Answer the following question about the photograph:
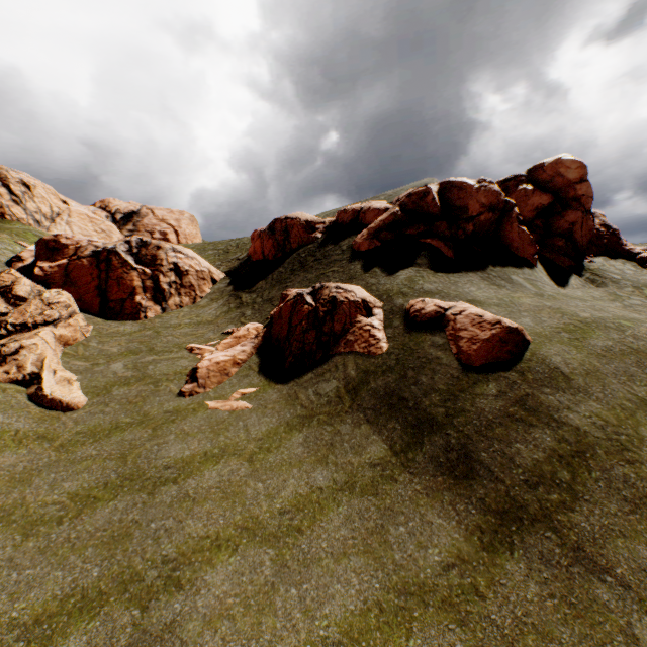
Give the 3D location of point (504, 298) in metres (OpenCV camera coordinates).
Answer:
(8.85, -1.21, 15.77)

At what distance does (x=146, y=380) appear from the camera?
50.6 feet

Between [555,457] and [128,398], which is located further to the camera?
[128,398]

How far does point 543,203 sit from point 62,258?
36.2 m

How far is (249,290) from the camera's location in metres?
24.6

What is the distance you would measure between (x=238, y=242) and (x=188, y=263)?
1503cm

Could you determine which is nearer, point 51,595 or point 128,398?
point 51,595

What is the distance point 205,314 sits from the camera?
22.9 metres

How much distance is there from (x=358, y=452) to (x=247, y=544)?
415 cm

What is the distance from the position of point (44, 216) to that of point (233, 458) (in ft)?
164

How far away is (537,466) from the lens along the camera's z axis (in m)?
8.81

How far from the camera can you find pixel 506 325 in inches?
473

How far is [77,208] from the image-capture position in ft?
156

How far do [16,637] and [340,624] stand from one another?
22.2ft

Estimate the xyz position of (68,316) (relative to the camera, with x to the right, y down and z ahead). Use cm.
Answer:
(-1441, -37, 1827)

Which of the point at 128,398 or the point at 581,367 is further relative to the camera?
the point at 128,398

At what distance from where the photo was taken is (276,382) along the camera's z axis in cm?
1464

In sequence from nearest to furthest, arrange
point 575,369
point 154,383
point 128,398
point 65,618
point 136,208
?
point 65,618, point 575,369, point 128,398, point 154,383, point 136,208

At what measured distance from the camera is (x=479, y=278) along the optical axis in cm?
1753

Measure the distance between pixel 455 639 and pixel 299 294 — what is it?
13.8m

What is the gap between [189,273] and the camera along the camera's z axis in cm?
2533

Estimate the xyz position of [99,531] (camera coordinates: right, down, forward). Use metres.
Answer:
(-6.10, 5.66, 8.81)

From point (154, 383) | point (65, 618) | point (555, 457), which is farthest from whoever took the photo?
point (154, 383)
